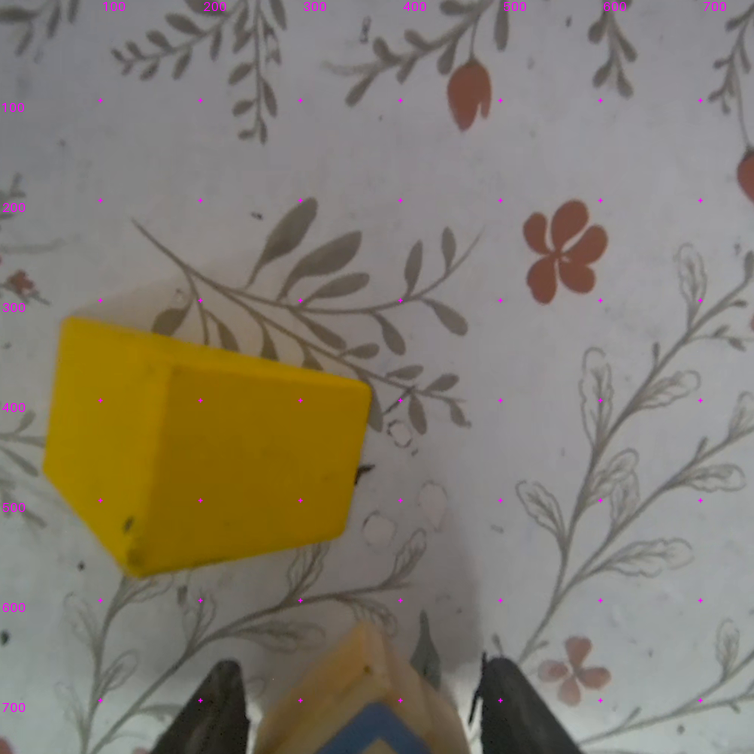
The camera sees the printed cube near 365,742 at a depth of 0.081 meters.
